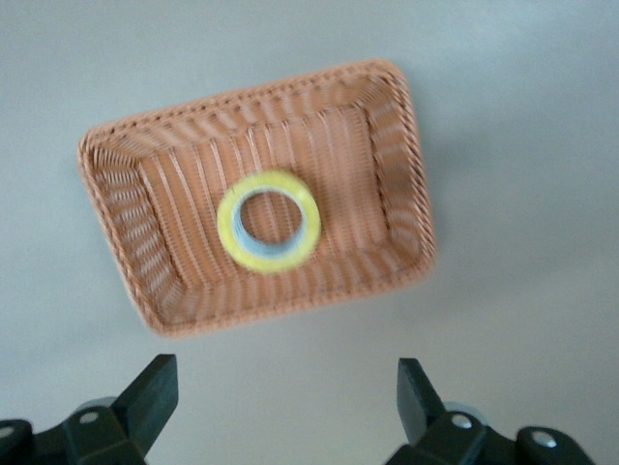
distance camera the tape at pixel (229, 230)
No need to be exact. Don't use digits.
Forty-one centimetres.
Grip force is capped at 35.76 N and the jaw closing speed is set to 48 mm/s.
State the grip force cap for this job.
35.76 N
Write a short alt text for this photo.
A yellow roll of tape lies in a brown woven basket in front of a black gripper.
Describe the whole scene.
A rectangular, light brown woven basket holds a single yellow ring that looks like a roll of tape. The basket rests on a plain pale surface, and two black gripper fingers reach in from the bottom corners of the view.
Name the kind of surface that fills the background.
A plain, pale grey-blue surface
